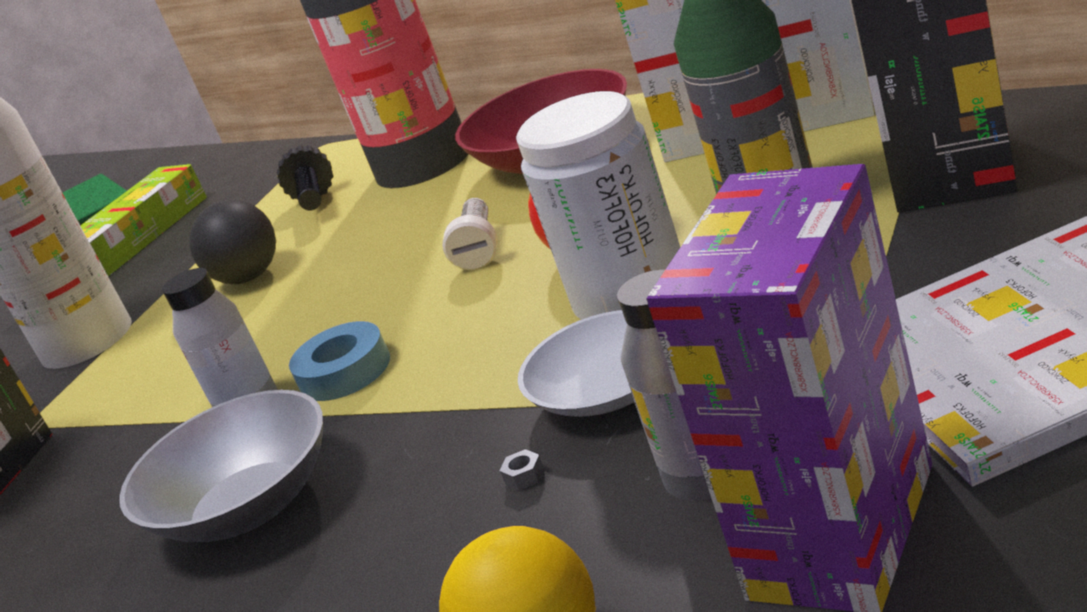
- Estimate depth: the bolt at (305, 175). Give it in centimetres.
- 112.5 cm.
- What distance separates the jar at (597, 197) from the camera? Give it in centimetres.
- Around 75.9 cm.
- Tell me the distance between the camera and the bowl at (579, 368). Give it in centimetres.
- I'd estimate 77.3 cm.
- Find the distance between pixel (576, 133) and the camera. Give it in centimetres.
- That's 75.1 cm.
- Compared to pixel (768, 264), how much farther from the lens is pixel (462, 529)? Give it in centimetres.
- 19.2 cm behind.
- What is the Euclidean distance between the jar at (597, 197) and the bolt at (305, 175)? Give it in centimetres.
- About 43.7 cm.
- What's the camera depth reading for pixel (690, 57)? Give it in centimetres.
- It's roughly 81.4 cm from the lens.
